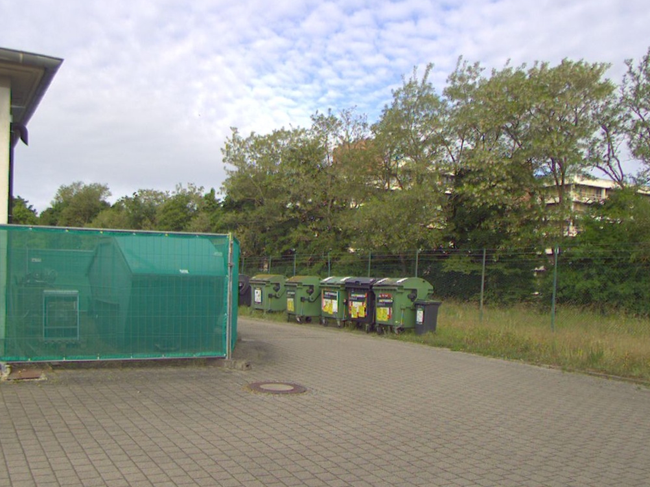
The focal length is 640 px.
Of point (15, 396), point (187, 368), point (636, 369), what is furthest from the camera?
point (636, 369)

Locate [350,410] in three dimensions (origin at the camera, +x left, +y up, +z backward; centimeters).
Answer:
(-27, -176, -697)

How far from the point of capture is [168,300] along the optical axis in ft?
30.7

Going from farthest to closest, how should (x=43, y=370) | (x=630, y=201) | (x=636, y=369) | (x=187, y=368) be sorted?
(x=630, y=201) > (x=636, y=369) > (x=187, y=368) > (x=43, y=370)

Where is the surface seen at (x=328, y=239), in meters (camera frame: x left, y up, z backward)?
(-0.19, 0.27, -52.43)

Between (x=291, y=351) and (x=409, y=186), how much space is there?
2661 centimetres

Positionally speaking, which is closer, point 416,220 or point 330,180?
point 416,220

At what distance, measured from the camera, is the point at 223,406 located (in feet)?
22.3

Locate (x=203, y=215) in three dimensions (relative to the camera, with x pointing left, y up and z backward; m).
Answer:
(13.99, 3.00, -72.52)

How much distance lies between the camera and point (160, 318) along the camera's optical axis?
30.0 feet

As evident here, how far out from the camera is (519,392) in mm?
8592

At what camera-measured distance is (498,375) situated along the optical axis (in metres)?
9.94

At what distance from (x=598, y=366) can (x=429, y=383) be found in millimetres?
3694

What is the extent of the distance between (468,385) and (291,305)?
11069mm

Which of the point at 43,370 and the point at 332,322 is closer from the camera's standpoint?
the point at 43,370

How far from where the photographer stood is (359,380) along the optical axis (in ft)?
28.5

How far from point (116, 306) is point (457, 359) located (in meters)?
5.98

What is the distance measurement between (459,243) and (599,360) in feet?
87.5

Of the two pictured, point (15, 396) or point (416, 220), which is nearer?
point (15, 396)

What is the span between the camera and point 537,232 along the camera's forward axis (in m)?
35.4

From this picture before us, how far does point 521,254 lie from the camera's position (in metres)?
36.6

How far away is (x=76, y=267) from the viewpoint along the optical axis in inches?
336

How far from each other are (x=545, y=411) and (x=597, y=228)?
27.1 meters
